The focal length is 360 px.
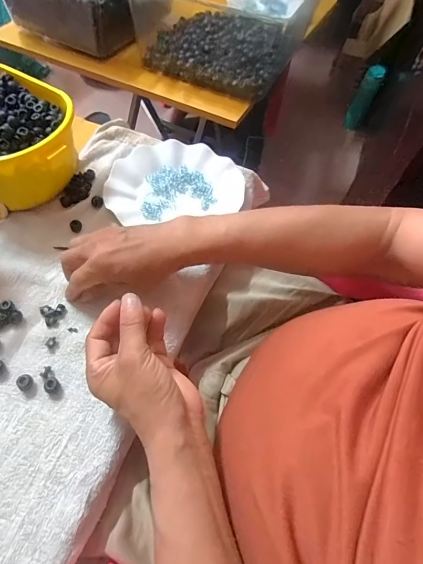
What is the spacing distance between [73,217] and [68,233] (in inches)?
1.03

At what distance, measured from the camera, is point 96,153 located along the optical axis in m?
0.53

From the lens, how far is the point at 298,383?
303mm

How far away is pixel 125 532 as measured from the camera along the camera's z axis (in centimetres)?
32.6

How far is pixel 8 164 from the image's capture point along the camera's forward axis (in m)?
0.38

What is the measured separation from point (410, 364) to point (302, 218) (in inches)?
6.68

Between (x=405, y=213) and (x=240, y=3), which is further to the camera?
(x=240, y=3)

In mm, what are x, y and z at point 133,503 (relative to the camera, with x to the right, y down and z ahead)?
(-76, 208, 339)

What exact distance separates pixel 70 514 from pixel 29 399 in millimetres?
109

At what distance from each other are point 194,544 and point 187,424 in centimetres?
7.6

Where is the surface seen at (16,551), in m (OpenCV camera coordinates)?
(-0.160, 0.218, 0.281)

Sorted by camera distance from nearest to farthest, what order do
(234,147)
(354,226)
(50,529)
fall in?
(50,529) → (354,226) → (234,147)

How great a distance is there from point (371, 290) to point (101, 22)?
654mm

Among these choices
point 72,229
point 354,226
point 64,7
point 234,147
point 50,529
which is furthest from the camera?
point 234,147

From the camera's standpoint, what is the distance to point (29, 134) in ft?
1.31

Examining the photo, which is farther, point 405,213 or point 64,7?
point 64,7

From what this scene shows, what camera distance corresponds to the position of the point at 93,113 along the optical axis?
1.33m

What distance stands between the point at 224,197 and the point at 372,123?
1156 mm

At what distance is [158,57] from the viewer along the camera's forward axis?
0.67m

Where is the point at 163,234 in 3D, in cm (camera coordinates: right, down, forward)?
(-5.3, -5.1, 37.7)

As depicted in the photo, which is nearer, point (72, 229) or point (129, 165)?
point (72, 229)

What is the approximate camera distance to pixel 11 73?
0.46 meters

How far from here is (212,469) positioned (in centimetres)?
29.2
